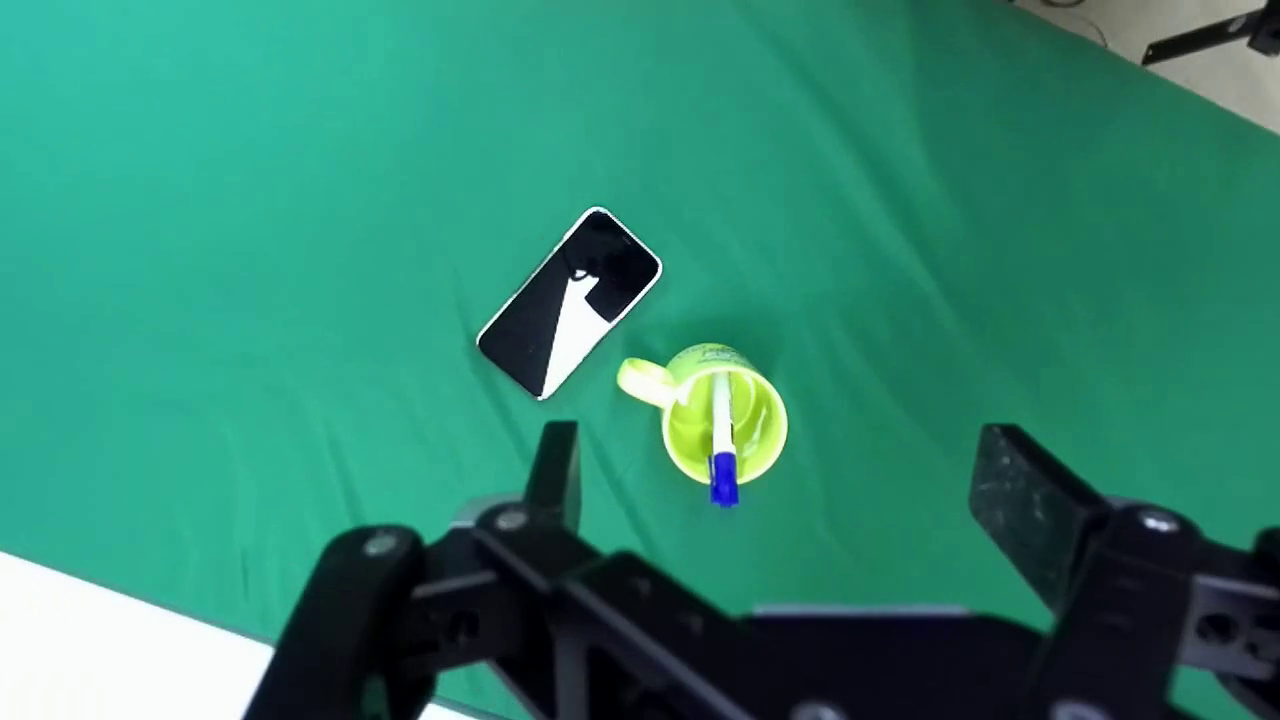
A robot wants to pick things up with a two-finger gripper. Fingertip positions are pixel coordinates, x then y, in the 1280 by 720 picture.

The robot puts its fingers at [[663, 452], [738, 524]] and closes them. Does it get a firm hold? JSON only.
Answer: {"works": false, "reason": "slips"}

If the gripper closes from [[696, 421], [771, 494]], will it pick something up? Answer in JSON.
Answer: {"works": true}

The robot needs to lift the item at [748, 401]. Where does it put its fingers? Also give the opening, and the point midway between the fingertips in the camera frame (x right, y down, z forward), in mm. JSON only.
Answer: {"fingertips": [[698, 488], [793, 403]], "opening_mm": 90, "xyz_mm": [72, 58, 517]}

